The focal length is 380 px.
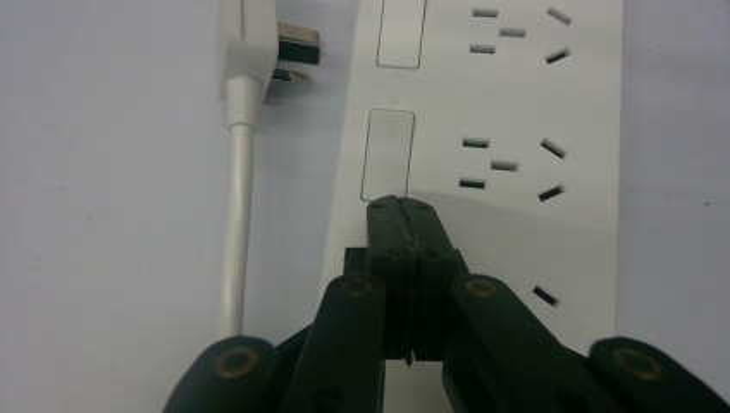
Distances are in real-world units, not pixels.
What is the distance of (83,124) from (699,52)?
24.0 cm

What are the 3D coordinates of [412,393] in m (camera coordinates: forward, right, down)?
(0.087, 0.011, 0.044)

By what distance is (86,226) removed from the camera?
0.479 ft

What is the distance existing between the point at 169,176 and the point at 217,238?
32 mm

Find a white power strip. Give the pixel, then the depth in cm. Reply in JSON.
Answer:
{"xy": [517, 104], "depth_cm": 11.5}

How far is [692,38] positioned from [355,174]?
0.136 meters

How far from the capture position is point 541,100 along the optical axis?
0.115m

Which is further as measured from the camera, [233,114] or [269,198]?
[269,198]

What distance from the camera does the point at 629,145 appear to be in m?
0.133

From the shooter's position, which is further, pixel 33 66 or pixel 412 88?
pixel 33 66

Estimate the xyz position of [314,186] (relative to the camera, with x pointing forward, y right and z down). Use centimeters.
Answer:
(14.1, -1.9, -0.7)

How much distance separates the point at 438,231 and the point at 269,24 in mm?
86

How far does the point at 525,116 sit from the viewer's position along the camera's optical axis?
114mm

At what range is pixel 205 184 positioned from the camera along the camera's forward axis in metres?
0.144

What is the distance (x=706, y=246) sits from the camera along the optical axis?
0.414ft

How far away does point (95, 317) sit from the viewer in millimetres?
140

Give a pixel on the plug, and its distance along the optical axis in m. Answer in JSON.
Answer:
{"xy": [259, 43], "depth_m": 0.115}

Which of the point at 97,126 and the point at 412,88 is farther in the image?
the point at 97,126

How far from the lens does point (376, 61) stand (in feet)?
0.397
